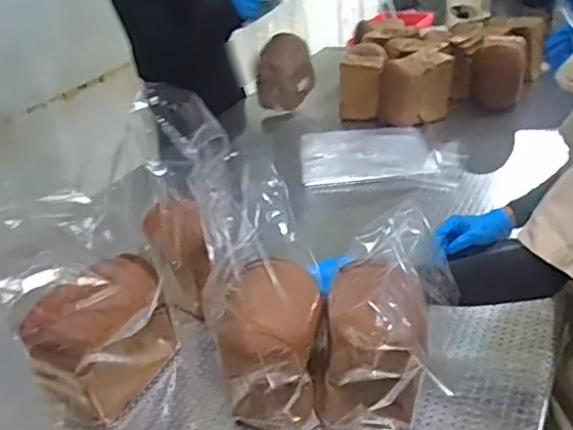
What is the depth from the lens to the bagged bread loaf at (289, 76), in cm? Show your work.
Opposite edges: (285, 32), (285, 110)
Physical size across the line of sight ≈ 23.5 cm
Apparent size = 110 - 32 = 78 px
Focal length ≈ 610 px
Distance from the camera = focal length * physical size / apparent size = 610 * 23.5 / 78 = 183.8 cm
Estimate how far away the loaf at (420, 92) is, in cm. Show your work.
Opposite edges: (418, 50), (418, 125)
Physical size across the line of sight ≈ 20.9 cm
Apparent size = 125 - 50 = 75 px
Distance from the camera = focal length * physical size / apparent size = 610 * 20.9 / 75 = 170.0 cm
